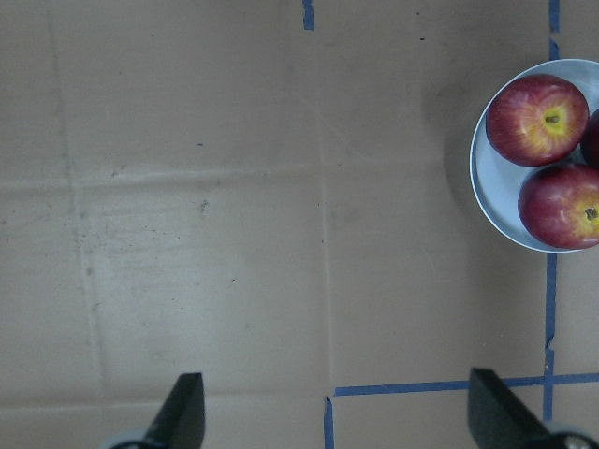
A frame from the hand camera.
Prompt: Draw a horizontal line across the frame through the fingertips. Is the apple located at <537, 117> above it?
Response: Yes

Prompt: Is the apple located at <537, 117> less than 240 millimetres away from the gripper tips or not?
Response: No

